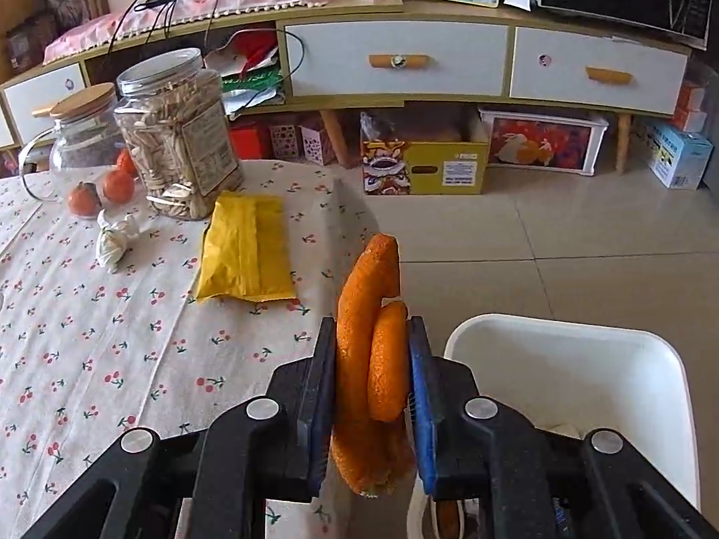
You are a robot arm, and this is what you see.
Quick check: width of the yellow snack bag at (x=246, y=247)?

About 7.2 cm.

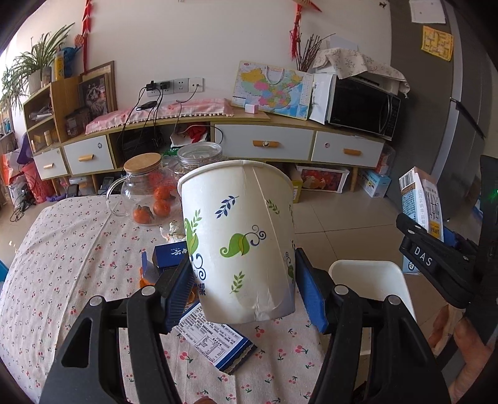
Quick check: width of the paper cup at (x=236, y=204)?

About 5.8 cm.

